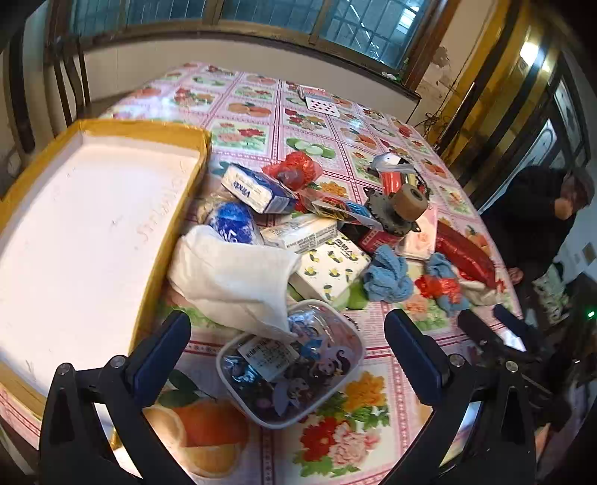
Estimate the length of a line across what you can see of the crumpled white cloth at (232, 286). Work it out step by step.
True size ~ 6.3 cm
Opposite edges: (221, 325), (246, 243)
Size in the image = sqrt((246 - 221)**2 + (325 - 243)**2) = 86 px
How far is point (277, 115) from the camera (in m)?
0.414
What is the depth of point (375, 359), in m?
0.186
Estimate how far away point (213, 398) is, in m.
0.131
